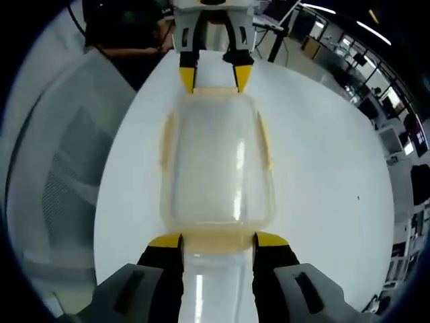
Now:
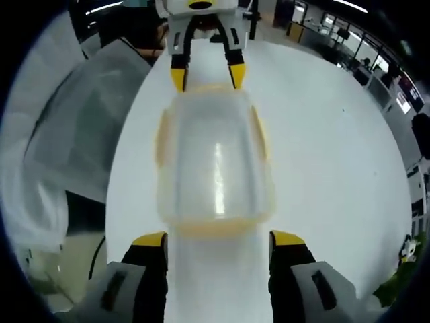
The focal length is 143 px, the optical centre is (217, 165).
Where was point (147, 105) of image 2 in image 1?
[120, 190]
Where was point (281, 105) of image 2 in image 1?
[297, 218]
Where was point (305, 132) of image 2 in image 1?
[309, 255]
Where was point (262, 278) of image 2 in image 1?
out of view
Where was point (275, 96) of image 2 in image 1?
[294, 200]
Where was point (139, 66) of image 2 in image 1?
[116, 95]
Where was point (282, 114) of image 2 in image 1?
[294, 233]
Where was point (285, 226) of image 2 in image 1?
out of view
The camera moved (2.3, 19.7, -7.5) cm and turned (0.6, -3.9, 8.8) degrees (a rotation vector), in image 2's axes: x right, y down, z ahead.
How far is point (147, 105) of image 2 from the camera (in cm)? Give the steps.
Match in image 1: (120, 190)
Lens distortion: too large to triangulate
Depth ≈ 26.9 cm
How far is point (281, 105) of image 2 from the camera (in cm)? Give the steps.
Match in image 1: (297, 218)
Lens distortion: too large to triangulate
Depth ≈ 26.5 cm
